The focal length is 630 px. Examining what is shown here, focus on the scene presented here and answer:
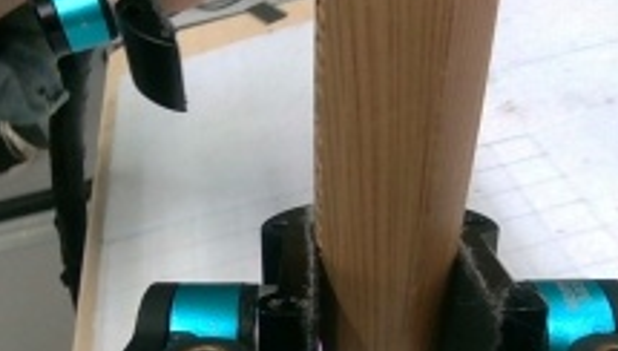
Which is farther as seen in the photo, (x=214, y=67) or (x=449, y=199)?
(x=214, y=67)

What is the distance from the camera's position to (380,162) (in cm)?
7.7

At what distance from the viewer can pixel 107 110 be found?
0.463m

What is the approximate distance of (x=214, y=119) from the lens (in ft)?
1.391

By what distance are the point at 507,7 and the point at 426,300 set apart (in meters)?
0.431

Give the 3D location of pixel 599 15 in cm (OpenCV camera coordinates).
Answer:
(19.9, -10.8, 43.7)

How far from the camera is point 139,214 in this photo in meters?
0.355

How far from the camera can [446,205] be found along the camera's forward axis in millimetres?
82

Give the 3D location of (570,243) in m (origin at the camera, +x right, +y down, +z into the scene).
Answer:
(0.118, 0.031, 0.278)

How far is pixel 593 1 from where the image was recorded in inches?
17.98

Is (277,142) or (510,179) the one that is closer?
(510,179)

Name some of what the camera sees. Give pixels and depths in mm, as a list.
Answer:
- wooden handle (406,107): 74 mm

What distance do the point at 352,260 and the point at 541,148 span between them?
0.280 meters

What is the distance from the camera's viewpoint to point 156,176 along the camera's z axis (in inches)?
15.01

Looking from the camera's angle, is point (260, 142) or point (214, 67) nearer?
point (260, 142)

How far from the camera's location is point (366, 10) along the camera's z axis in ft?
0.232

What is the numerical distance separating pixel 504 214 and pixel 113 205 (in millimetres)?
219

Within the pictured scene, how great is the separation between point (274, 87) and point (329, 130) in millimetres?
366
